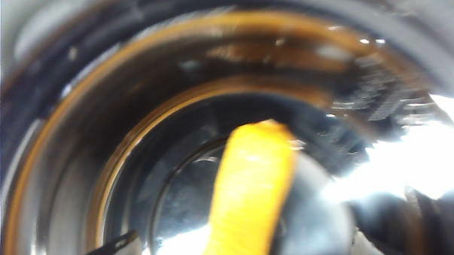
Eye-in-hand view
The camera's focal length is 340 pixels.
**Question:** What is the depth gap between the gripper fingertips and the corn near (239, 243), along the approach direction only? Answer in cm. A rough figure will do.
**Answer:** Roughly 3cm ahead of the tips.

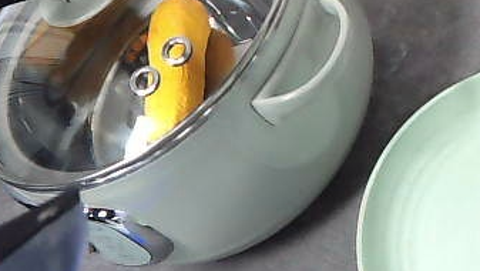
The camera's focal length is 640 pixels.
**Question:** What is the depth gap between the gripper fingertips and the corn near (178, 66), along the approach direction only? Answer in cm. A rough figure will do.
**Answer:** Roughly 26cm ahead of the tips.

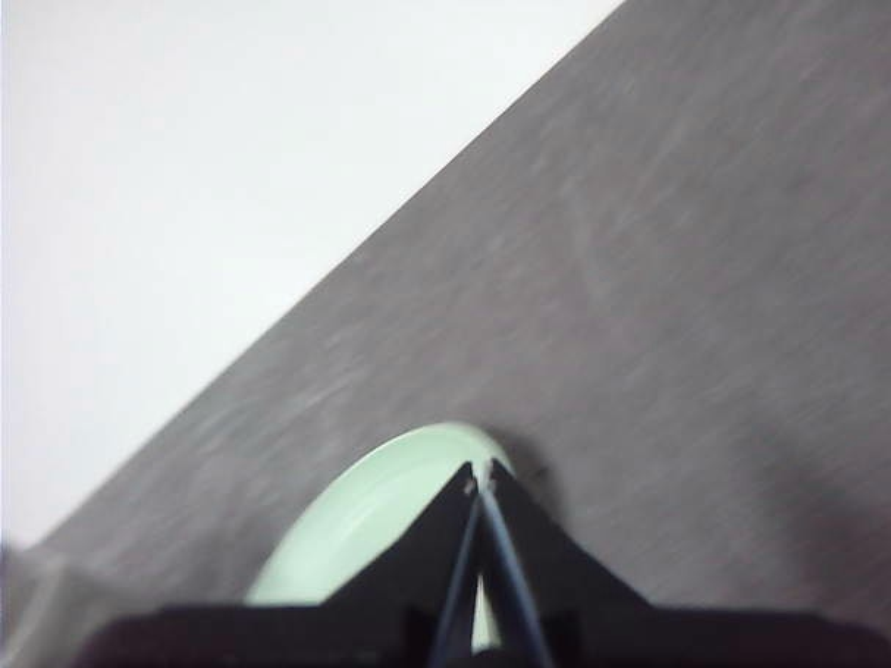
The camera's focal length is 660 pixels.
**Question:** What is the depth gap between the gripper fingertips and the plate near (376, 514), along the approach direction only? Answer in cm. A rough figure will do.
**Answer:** Roughly 20cm ahead of the tips.

